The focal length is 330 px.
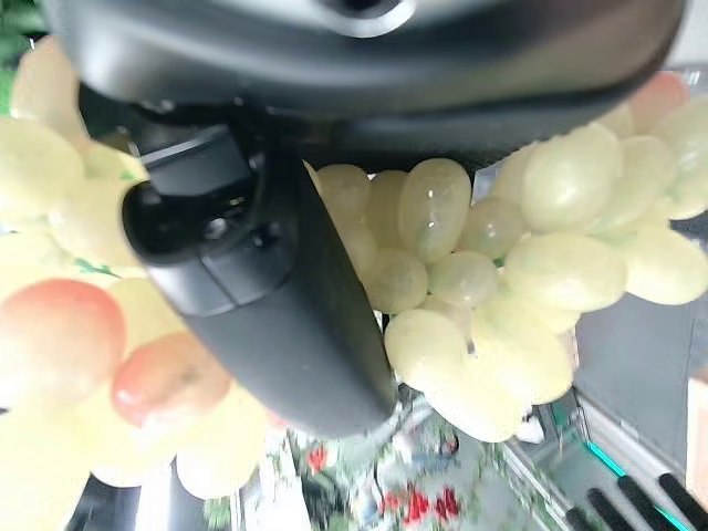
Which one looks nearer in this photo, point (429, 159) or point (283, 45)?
point (283, 45)

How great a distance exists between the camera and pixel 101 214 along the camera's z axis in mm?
78

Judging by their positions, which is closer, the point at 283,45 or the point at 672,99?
the point at 283,45

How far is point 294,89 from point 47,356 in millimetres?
71

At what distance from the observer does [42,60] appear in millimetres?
73

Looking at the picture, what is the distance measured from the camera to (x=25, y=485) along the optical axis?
0.063m

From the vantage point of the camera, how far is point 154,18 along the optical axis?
3.8 cm

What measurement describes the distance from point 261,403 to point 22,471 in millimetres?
47

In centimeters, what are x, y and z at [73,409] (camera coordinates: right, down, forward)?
(-6.3, 3.0, 7.5)

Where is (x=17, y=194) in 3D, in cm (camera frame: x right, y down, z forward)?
(-7.2, -1.7, 7.2)

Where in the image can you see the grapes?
(475, 266)

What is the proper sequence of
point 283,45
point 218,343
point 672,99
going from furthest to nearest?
point 672,99 → point 218,343 → point 283,45

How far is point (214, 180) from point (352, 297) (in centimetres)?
3.7

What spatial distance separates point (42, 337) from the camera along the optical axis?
0.216ft

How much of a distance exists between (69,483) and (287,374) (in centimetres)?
5.1

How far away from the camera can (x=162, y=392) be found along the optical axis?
0.075 metres

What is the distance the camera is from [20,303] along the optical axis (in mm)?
66

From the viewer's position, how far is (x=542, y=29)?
0.041 meters
